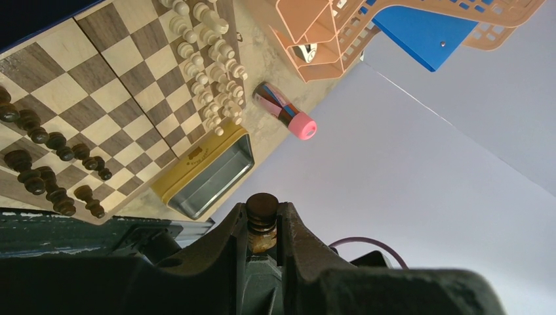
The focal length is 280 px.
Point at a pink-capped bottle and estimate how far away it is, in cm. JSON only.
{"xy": [269, 96], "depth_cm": 51.3}
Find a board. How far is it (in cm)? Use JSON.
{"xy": [126, 27], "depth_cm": 23.1}
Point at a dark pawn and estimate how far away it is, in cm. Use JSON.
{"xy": [18, 157], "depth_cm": 23.1}
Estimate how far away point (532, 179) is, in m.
0.809
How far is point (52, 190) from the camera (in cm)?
25.4
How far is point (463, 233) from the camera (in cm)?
79.4
